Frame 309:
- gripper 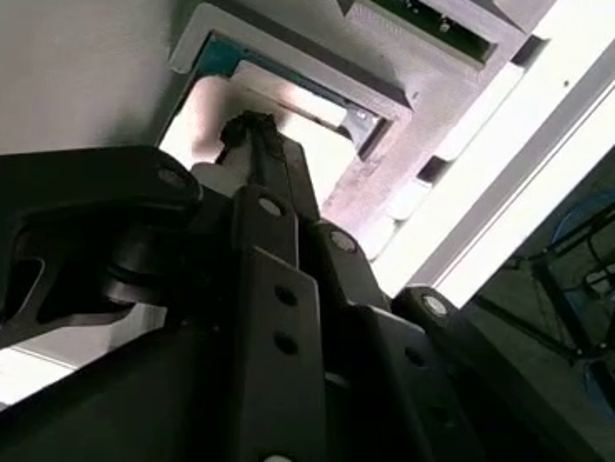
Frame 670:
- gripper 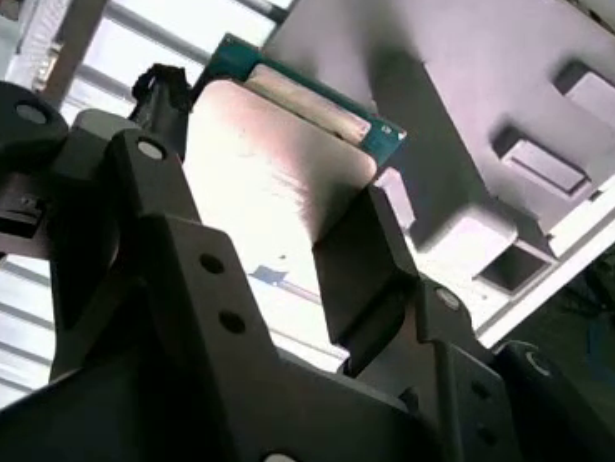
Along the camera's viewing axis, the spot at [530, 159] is 389mm out.
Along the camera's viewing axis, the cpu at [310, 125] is 145mm out.
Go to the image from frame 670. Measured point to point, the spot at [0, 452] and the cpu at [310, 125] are 101mm apart.
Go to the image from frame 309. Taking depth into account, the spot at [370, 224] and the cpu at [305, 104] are 51mm apart.
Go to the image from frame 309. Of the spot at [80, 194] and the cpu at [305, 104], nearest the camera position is the spot at [80, 194].
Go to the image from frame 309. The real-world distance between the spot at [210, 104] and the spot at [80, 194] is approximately 60mm.
